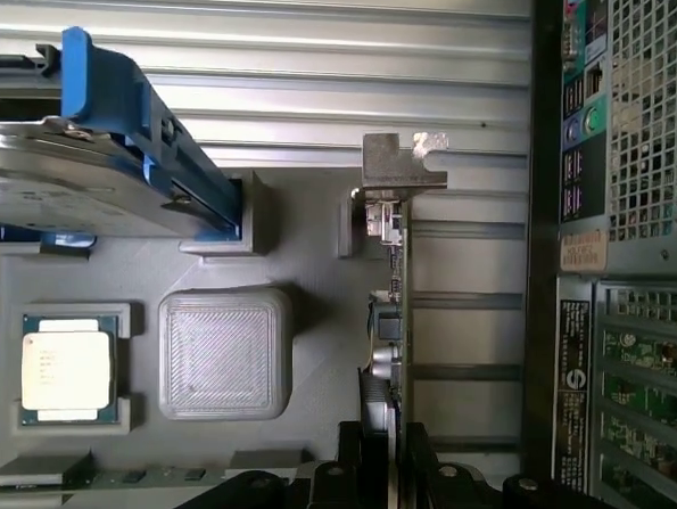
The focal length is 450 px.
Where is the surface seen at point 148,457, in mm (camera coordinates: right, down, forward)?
(-99, 106, 231)

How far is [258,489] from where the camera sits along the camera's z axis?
3.47 inches

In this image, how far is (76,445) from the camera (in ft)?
0.755

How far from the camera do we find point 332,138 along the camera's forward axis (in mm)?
250

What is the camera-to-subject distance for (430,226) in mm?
249

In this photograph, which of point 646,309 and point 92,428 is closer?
point 646,309

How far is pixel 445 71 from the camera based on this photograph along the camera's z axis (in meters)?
0.253

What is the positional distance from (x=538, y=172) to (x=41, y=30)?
28.1 cm

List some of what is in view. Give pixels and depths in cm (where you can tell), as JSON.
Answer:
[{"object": "CPU chip", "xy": [68, 367], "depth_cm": 22.0}, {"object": "gpu", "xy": [395, 281]}, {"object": "grey holder tray", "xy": [291, 246], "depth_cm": 24.0}]

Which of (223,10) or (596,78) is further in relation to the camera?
(223,10)

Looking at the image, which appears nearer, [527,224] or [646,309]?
[646,309]

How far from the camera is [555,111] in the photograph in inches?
9.16

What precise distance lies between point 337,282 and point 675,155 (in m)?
0.154

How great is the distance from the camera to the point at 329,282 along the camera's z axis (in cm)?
23.9

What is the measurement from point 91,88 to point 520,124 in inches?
9.10

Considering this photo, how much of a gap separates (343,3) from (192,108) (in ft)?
0.338

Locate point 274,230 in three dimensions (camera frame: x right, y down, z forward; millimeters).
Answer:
(-34, -13, 240)

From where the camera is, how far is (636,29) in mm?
178
